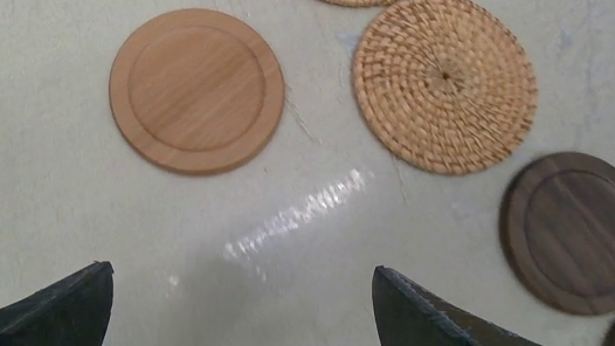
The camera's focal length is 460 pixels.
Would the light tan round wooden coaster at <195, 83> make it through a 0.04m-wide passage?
No
